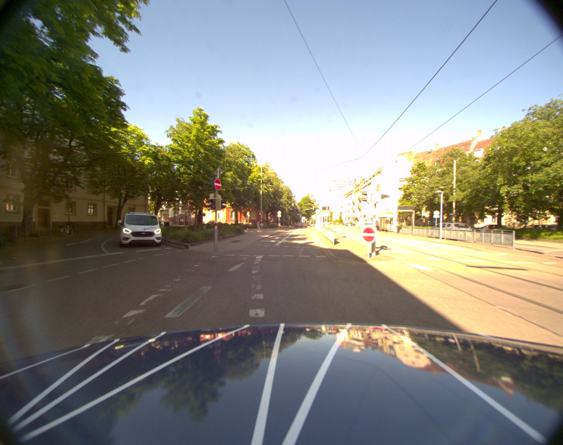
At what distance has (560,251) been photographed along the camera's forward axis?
13.4 m

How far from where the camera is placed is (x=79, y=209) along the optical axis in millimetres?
24751

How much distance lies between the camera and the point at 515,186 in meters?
19.6

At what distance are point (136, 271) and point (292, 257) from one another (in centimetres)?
618

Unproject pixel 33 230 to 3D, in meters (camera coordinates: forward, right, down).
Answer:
(15.10, -19.04, 0.42)

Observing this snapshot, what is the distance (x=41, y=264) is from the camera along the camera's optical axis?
7.51 metres

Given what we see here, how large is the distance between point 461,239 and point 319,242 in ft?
33.7

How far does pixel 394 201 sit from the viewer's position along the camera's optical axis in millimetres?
55925

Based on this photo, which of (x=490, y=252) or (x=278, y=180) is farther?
(x=278, y=180)

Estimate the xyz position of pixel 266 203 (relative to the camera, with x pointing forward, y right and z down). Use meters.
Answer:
(37.72, -3.15, -3.96)

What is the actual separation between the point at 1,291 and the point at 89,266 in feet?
7.72

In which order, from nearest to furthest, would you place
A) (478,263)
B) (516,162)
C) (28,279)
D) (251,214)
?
(28,279) → (478,263) → (516,162) → (251,214)

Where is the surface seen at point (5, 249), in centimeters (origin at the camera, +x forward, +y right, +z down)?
(990, -1386, 126)

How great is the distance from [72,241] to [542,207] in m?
39.6

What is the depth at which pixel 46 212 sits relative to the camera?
20.9m

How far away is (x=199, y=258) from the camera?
9.10 metres

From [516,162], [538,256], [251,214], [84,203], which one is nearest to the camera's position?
[538,256]

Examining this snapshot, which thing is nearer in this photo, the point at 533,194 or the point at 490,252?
the point at 490,252

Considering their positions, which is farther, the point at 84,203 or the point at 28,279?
the point at 84,203

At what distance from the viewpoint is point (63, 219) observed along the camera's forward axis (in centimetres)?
2270

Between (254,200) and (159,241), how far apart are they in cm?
2538

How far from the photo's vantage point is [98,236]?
1818 cm

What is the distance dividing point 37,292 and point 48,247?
1014 cm
